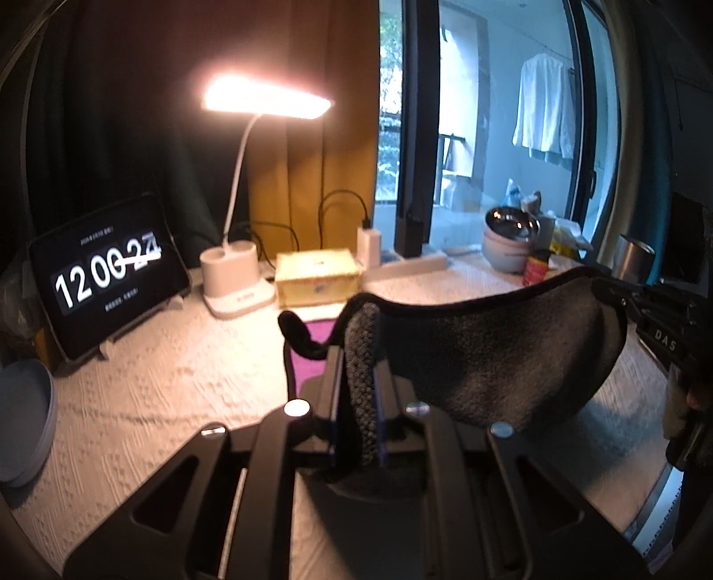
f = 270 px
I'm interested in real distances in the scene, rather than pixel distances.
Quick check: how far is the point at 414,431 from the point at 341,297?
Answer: 32.3 cm
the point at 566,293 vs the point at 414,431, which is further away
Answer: the point at 566,293
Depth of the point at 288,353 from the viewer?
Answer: 29.0 cm
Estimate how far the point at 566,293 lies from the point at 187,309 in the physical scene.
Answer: 47.4 cm
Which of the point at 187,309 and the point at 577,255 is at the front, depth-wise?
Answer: the point at 187,309
